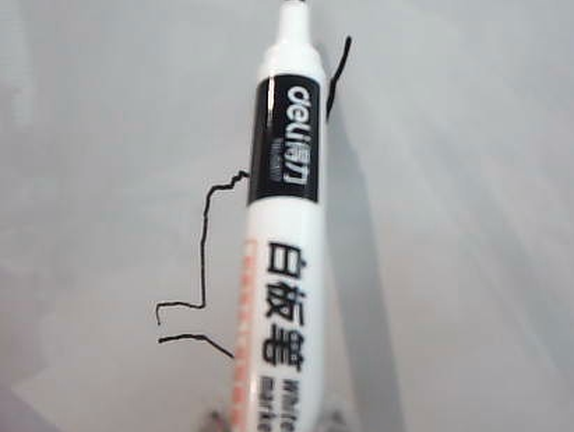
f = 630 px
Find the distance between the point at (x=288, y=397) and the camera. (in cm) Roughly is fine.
9 cm
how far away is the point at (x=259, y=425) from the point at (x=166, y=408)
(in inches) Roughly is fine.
9 in
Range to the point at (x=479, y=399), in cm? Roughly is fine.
17 cm
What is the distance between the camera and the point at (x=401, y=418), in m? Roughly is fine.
0.19 m
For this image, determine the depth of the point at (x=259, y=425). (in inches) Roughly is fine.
3 in
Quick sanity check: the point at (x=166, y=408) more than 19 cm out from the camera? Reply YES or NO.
YES
